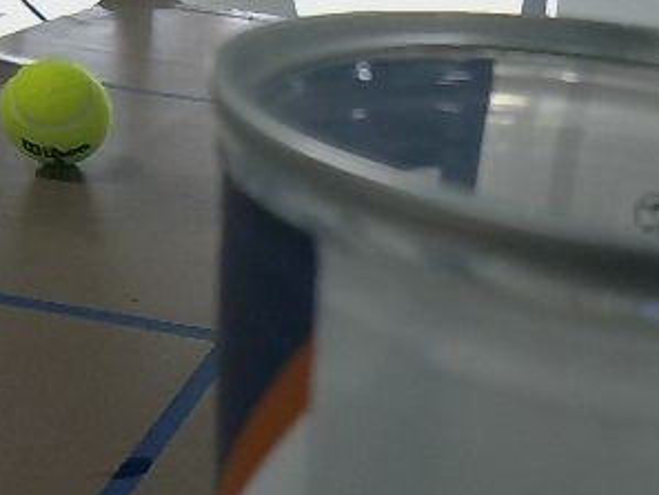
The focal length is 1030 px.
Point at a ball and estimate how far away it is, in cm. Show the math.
Pixel: (56, 109)
Edges: (18, 149), (92, 76)
Apparent size = √((92 − 18)² + (149 − 76)²) = 104 px
Real size ≈ 6.6 cm
Distance = focal length × real size / apparent size = 1030 × 6.6 / 104 = 65.4 cm
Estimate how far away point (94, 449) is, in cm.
40.2
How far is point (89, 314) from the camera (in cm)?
50.0
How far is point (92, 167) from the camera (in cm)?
68.3
